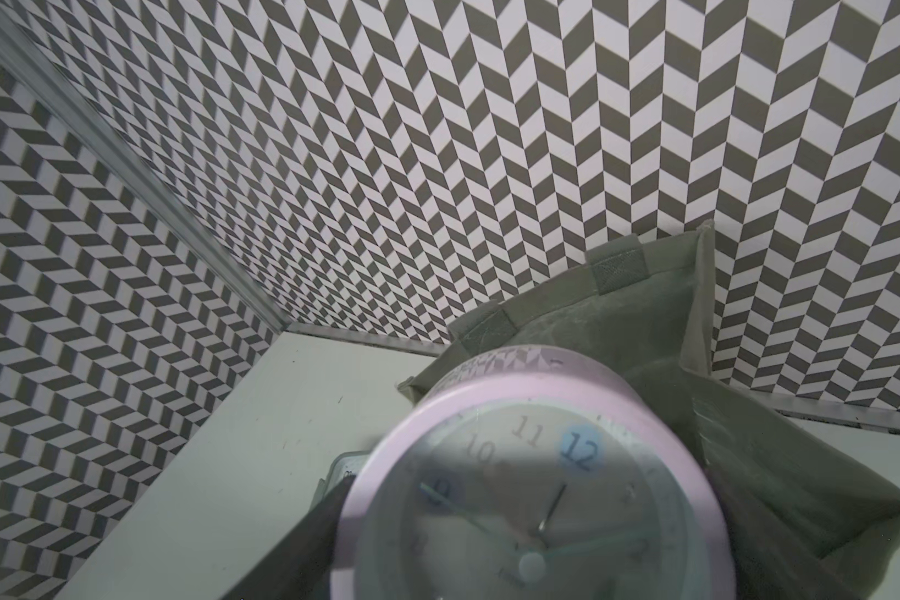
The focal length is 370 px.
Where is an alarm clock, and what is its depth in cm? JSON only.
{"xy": [533, 491], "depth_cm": 9.2}
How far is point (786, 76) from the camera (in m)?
0.249
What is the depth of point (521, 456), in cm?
9.1
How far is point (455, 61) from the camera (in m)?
0.314
